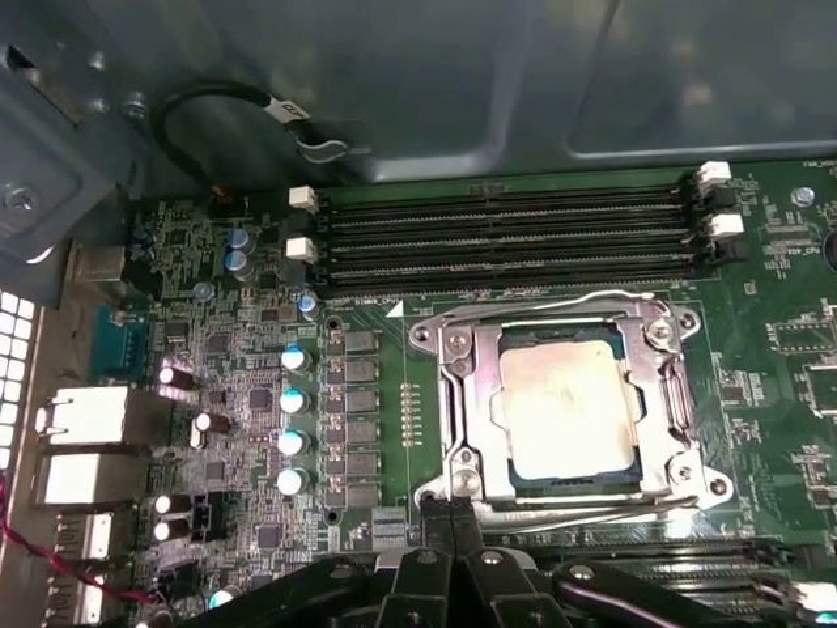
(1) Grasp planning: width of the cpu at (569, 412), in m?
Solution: approximately 0.048 metres
